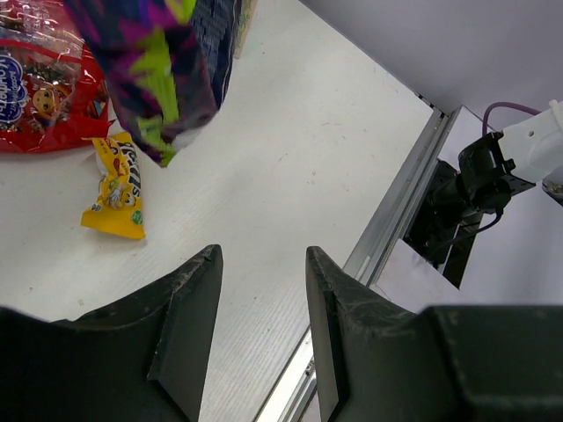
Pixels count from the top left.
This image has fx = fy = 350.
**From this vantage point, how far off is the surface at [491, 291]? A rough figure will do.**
About 53cm.

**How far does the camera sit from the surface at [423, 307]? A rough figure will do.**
About 47cm.

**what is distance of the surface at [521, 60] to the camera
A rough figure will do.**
About 61cm.

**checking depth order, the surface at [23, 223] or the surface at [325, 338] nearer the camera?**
The surface at [325, 338].

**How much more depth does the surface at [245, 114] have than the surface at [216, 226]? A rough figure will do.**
About 9cm.

